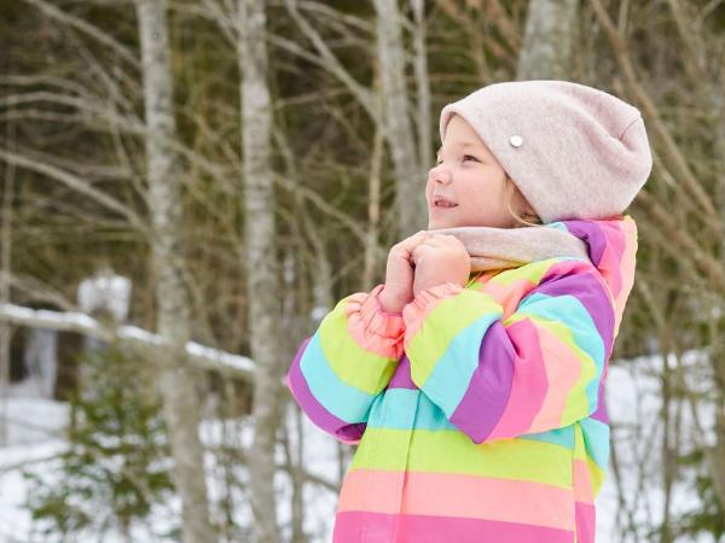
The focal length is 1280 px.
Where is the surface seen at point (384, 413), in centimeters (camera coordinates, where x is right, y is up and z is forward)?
(3, -19, 176)

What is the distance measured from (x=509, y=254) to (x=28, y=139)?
42.2ft

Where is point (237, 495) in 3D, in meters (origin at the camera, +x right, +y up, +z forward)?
(-0.91, -1.64, 9.32)

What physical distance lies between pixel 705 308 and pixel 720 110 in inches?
39.8

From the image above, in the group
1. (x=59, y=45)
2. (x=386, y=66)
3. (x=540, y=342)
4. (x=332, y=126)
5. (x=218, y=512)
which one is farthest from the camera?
(x=59, y=45)

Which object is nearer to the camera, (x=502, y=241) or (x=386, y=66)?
(x=502, y=241)

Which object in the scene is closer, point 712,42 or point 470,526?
point 470,526

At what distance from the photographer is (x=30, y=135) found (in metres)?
13.0

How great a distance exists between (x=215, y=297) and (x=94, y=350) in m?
1.96

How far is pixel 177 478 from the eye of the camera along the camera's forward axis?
218 inches

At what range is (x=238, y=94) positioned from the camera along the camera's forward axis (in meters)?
9.66

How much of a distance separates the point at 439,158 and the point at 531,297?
0.30m

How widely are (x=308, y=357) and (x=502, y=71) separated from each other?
4288mm

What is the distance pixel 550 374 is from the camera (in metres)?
1.62

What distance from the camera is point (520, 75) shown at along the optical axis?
13.0 feet

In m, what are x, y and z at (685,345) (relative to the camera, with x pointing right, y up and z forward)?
(1.70, -0.39, 6.80)

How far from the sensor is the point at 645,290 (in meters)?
4.97

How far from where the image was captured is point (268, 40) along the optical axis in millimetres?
6847

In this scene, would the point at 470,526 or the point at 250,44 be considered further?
the point at 250,44

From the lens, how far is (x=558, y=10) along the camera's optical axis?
399 cm

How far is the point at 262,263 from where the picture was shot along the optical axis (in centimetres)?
513

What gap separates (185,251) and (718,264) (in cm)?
243

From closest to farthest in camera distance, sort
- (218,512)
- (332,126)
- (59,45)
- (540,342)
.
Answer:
(540,342), (218,512), (332,126), (59,45)
